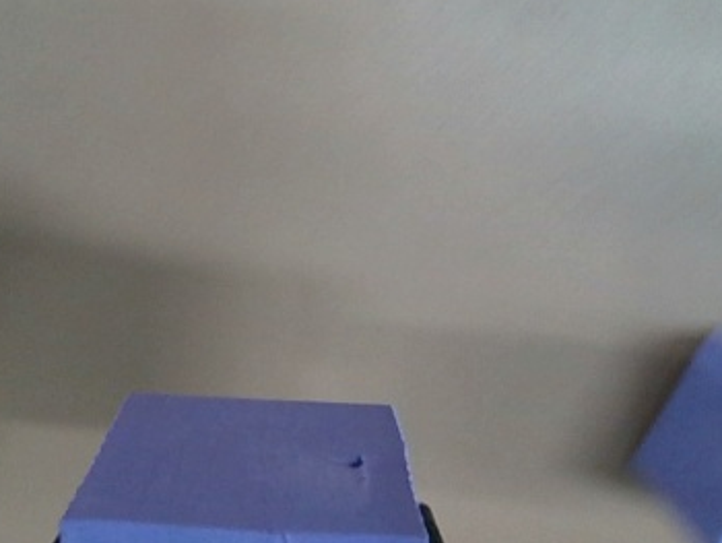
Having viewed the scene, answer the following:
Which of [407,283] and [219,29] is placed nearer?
[219,29]

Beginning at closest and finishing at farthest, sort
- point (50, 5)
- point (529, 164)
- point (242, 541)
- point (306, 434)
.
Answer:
point (242, 541), point (306, 434), point (50, 5), point (529, 164)

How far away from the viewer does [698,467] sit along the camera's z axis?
276 millimetres

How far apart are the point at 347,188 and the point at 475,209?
1.74 inches

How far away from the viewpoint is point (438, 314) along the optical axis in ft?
0.936

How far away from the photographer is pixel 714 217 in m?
0.281

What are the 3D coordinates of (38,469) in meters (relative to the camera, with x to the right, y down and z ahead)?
(-0.122, 0.075, 0.294)

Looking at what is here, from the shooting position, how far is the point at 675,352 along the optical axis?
29.6 cm

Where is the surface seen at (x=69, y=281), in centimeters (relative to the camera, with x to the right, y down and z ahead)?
(-10.2, 0.4, 27.3)

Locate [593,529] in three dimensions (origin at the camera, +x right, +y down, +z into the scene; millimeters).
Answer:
(89, 99, 316)

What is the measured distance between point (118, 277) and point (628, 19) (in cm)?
19.0

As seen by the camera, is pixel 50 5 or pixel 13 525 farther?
pixel 13 525

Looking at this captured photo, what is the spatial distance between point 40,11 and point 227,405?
15.1 cm

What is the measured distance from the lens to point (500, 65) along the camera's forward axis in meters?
0.261

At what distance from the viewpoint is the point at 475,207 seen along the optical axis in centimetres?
27.4

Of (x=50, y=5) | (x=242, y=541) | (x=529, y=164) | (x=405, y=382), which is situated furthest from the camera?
(x=405, y=382)

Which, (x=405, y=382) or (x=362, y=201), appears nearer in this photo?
(x=362, y=201)

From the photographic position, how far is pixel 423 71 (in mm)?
260

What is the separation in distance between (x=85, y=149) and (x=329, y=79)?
0.276 ft

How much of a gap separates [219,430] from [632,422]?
191 millimetres

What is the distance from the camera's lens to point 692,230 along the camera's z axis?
28.2cm

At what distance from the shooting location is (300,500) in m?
0.139

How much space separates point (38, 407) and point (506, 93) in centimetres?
19.9
